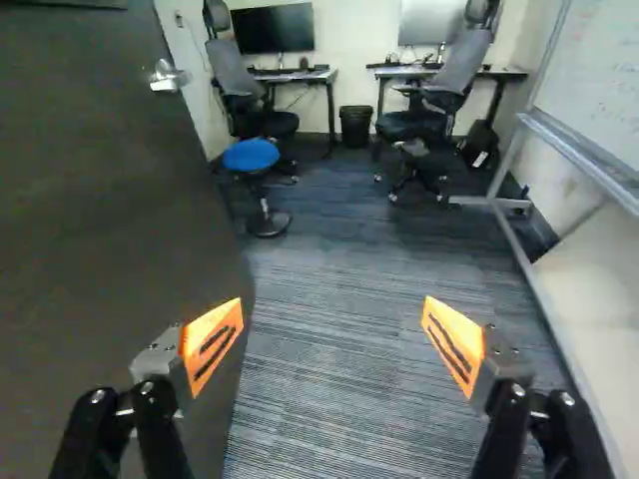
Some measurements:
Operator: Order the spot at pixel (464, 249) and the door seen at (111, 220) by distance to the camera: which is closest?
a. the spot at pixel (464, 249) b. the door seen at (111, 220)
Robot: b.
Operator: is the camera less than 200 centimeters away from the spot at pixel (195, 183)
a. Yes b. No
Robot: a.
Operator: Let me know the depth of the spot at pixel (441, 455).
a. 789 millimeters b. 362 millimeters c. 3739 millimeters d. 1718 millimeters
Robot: a.
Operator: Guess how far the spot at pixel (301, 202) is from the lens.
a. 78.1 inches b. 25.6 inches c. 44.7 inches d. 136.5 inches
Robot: a.
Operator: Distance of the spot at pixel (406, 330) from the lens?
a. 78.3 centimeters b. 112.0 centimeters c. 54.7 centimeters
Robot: b.
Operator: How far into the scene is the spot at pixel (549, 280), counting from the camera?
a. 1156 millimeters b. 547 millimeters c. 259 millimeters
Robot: a.
